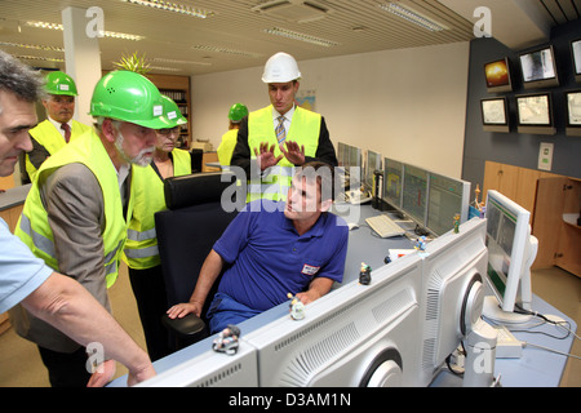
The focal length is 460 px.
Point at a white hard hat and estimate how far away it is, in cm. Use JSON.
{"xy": [280, 69], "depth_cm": 243.9}
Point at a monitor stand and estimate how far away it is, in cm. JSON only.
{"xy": [500, 314], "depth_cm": 177.0}
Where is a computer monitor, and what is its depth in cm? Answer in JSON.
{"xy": [349, 334], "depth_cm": 95.8}
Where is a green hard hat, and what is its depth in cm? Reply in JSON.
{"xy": [129, 100], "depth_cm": 149.5}
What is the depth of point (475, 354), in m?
1.281
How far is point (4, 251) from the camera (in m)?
0.986
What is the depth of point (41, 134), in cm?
338.2
